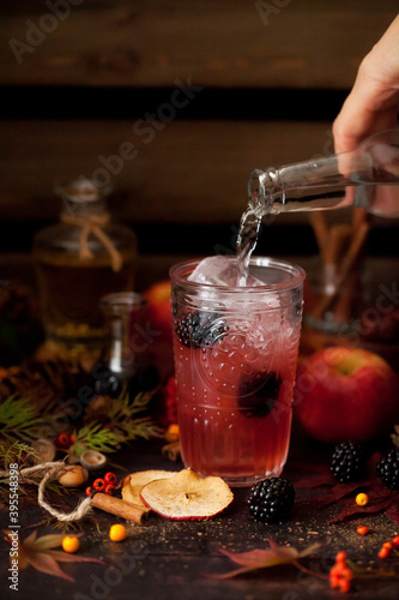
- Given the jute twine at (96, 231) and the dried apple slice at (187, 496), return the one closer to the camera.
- the dried apple slice
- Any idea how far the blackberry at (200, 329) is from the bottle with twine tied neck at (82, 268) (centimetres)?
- approx. 25.2 cm
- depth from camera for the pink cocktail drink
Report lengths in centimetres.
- approx. 67.2 cm
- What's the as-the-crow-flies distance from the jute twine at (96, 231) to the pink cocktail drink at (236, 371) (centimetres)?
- approx. 27.3 cm
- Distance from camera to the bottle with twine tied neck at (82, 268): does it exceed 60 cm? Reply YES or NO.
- YES
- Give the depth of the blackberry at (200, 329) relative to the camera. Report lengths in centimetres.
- approx. 67.2 cm
